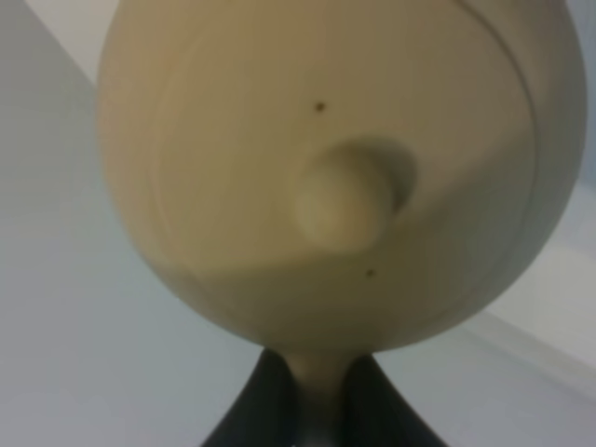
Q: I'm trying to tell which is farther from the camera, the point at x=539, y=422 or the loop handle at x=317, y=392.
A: point at x=539, y=422
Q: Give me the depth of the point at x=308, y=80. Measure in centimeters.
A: 8.1
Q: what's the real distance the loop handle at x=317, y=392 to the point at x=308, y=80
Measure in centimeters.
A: 5.2
